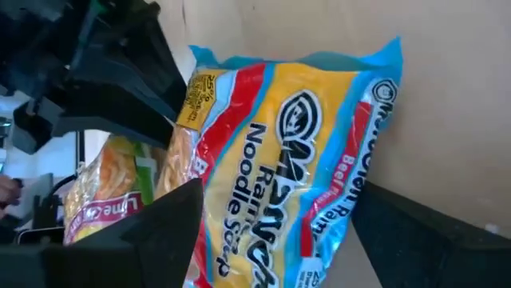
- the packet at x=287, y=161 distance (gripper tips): 2 cm
